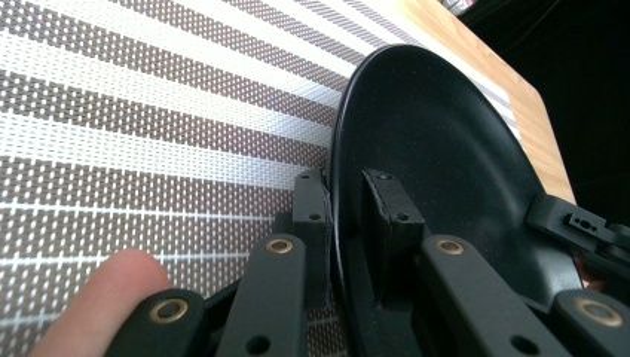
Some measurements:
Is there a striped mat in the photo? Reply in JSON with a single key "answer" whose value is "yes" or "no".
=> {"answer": "yes"}
So how far away from us is the held plate @ (446, 164) in this picture, in centimeters? Roughly is fine.
=> 20cm
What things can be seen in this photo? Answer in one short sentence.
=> A dark plate, black gripper jaws, a striped placemat, a wooden surface and part of a person's finger are in view.
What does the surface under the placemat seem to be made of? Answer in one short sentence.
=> It seems to be made of light-coloured wood.
